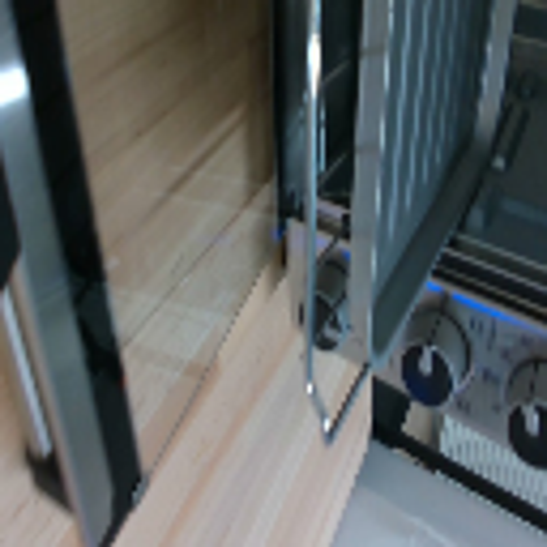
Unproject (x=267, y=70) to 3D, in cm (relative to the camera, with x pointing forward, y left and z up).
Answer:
(28.6, 0.4, 8.2)

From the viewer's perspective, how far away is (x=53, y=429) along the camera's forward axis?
0.166 metres

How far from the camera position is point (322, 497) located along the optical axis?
0.595 m

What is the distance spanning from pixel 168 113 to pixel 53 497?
123 mm

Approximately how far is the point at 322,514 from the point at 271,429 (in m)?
0.221

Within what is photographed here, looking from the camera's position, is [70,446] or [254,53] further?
[254,53]

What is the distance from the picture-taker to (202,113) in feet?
0.806

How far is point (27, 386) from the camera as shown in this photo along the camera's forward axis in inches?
7.41

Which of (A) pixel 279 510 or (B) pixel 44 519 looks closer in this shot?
(B) pixel 44 519

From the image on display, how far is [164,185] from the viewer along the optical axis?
23.0 cm

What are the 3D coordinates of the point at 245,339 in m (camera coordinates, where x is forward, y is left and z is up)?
(0.355, 0.019, -0.034)

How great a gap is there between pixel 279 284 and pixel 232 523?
0.455 ft

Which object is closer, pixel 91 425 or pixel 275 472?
pixel 91 425

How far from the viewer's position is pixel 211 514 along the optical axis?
1.186 ft

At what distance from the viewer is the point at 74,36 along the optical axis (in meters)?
0.176

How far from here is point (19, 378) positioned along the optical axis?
0.186 meters

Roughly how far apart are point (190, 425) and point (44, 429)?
0.413 feet

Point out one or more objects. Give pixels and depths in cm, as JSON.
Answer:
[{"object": "thin silvery bar", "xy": [322, 237], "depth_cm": 32.2}]
